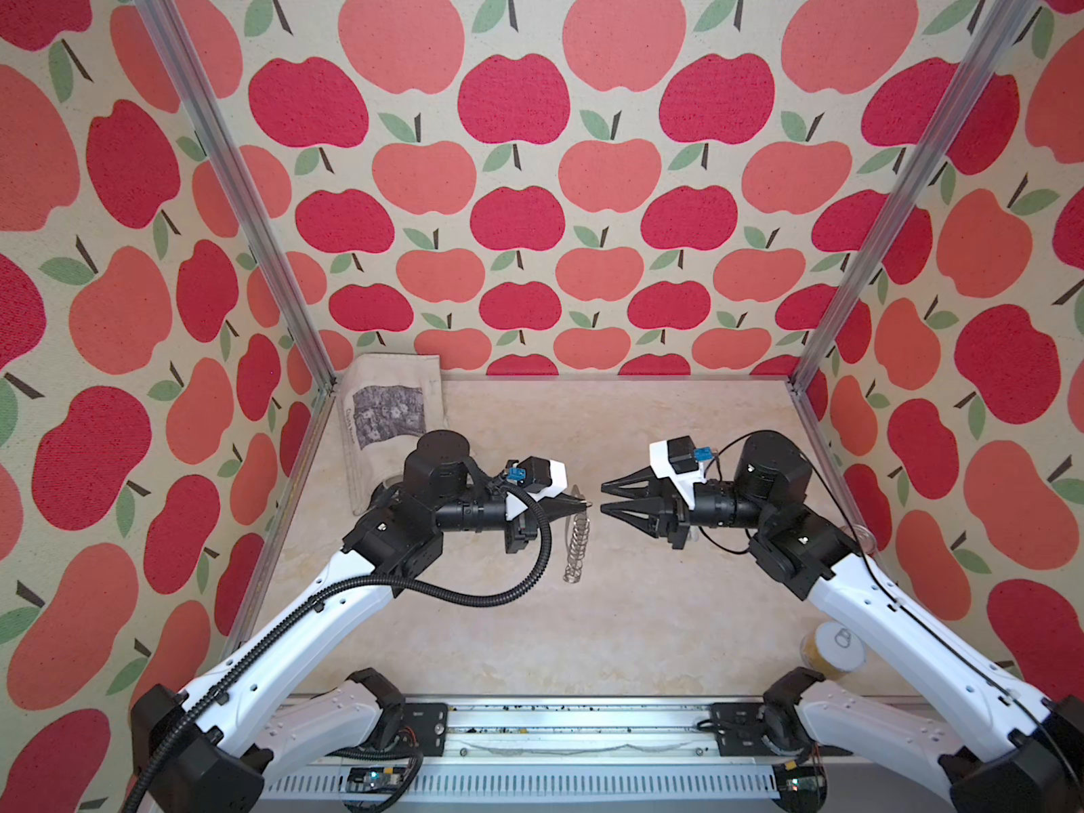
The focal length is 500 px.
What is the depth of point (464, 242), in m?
1.01
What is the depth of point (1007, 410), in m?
0.71
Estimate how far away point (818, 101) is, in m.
0.82
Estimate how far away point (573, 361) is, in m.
1.25
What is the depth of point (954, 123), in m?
0.80
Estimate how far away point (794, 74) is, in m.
0.80
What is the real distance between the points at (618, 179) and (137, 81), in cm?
74.5
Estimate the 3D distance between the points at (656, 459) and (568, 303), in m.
0.67
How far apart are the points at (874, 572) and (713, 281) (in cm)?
75.0
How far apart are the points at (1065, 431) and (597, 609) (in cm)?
69.6
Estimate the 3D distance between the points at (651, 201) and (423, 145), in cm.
43.5
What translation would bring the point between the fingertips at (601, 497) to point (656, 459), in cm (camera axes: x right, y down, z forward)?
4.8, -5.5, -8.8
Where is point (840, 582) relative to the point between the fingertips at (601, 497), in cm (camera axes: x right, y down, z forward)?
22.0, 6.5, -13.4
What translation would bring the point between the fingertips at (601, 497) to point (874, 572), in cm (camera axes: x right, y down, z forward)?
25.8, 5.6, -12.8
